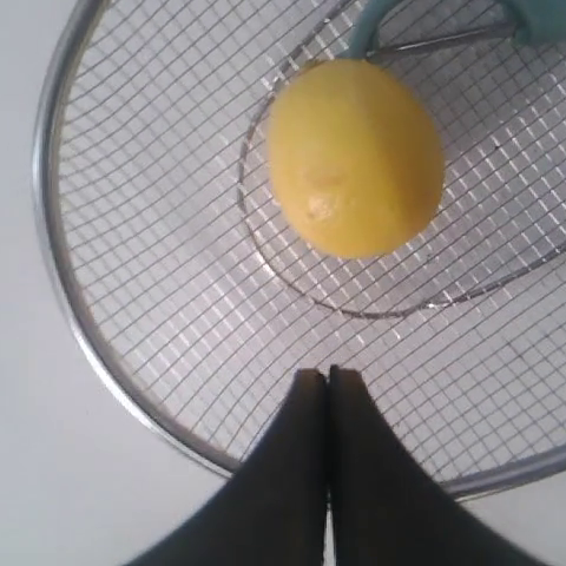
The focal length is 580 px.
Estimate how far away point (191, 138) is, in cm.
22.2
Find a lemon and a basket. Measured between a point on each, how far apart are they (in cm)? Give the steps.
Lemon: pixel (356, 157), depth ≈ 16.3 cm
Basket: pixel (44, 225), depth ≈ 16.2 cm
Gap across the image ≈ 8.9 cm
Depth gap = 16.3 − 16.2 = 0.1 cm
Straight-line distance = √(gap across the image² + depth gap²) = √(8.9² + 0.1²) = 8.9 cm
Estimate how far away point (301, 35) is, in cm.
21.5
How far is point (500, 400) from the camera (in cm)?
24.2
